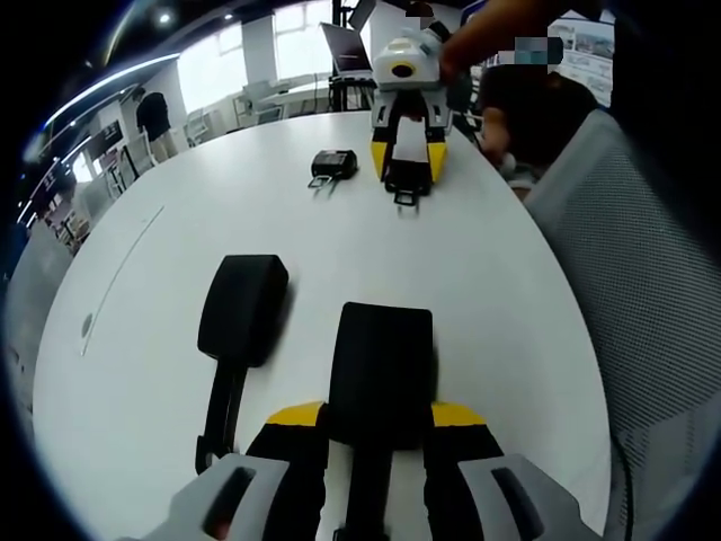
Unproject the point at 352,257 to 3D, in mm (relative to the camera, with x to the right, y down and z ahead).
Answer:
(-15, -24, 184)

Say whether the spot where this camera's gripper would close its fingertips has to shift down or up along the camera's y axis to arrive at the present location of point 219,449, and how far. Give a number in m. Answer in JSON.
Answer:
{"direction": "down", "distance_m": 0.034}

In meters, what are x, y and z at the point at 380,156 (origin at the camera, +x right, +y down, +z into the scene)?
(0.010, -0.155, 0.247)

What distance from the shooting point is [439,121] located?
21.7cm

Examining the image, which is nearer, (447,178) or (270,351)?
(270,351)

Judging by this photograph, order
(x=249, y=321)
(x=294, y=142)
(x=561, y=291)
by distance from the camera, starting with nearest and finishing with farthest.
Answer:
(x=249, y=321), (x=561, y=291), (x=294, y=142)

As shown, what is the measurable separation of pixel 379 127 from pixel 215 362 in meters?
0.291

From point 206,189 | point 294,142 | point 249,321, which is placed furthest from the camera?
point 294,142

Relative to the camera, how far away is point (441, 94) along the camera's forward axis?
0.681 feet

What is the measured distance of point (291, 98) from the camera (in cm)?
144.9

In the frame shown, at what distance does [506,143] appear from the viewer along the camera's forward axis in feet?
1.853

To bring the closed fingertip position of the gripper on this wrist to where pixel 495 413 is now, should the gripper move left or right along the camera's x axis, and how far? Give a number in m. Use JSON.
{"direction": "right", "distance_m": 0.069}

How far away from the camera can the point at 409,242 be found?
0.194 metres

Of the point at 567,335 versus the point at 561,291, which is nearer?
the point at 567,335

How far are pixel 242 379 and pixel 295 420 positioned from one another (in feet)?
0.212

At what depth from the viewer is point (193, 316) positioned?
15.2cm

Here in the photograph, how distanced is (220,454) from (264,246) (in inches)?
6.64

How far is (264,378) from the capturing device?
0.419 feet

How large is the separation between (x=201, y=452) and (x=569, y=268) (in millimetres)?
354

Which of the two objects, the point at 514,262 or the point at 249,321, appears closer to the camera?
the point at 249,321

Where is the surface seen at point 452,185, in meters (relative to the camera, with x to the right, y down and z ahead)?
(0.097, -0.124, 0.256)

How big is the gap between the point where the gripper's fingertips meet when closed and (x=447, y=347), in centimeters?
5.4

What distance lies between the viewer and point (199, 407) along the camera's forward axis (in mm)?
111

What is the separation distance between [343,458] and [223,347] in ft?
0.299

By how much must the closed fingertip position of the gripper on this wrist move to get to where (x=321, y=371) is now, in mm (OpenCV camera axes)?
(-33, -10, 16)

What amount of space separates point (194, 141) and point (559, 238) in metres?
4.691

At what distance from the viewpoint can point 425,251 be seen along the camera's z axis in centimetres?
18.8
